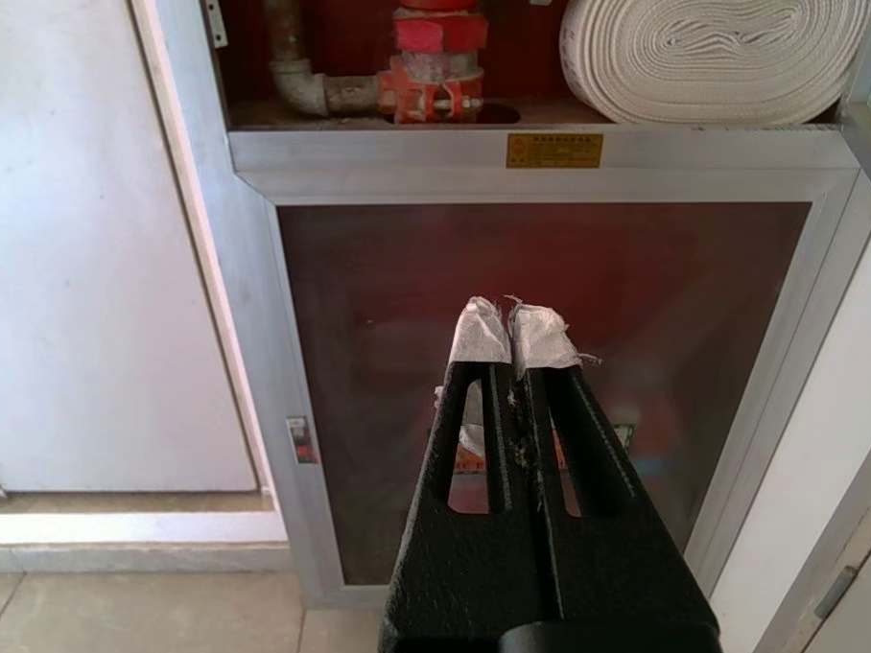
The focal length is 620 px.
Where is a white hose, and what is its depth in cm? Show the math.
Location: (671, 60)
Endpoints: (563, 62), (850, 62)
Apparent size = 850 − 563 = 287 px
Real size ≈ 25.5 cm
Distance = focal length × real size ÷ apparent size = 620 × 25.5 ÷ 287 = 55.1 cm
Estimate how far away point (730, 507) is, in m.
0.922
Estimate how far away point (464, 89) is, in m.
0.592
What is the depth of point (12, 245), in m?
0.919
